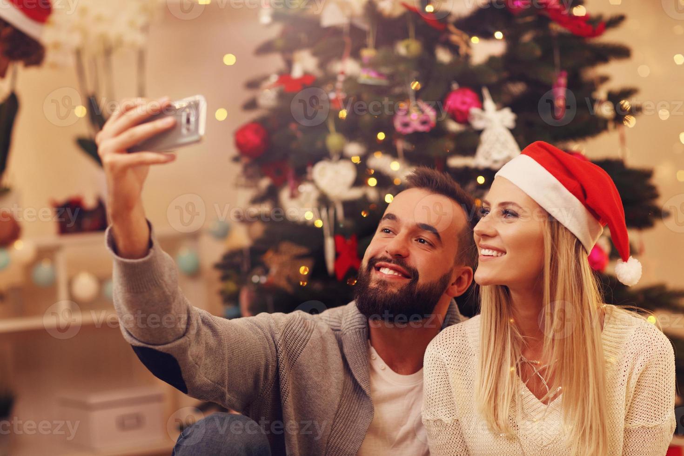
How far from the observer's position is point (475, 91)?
2029mm

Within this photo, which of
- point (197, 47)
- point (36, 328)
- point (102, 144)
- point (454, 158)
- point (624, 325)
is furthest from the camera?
point (197, 47)

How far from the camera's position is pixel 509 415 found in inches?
53.1

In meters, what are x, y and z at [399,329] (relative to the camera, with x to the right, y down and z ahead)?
(0.13, 0.22, 1.54)

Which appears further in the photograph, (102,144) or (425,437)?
(425,437)

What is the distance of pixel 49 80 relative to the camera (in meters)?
3.10

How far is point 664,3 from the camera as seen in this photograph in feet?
10.7

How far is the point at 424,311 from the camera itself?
1.55 metres

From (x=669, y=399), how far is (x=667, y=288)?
896 mm

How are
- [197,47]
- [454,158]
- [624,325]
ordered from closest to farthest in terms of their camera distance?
[624,325] → [454,158] → [197,47]

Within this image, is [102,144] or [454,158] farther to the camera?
[454,158]

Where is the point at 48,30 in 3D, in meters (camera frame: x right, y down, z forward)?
(-1.07, -0.72, 2.54)

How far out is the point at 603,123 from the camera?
201 cm

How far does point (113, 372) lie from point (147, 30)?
1.58m

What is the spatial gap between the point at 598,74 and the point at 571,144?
0.23 m

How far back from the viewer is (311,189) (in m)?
2.07

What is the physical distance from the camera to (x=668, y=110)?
3.17m

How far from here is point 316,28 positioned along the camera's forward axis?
2.25m

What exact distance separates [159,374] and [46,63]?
2.06 meters

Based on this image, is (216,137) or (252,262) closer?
(252,262)

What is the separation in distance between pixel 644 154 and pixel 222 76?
2027 mm

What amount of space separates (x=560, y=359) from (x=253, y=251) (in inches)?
44.8

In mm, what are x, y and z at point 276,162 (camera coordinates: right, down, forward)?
(-212, -210, 2236)
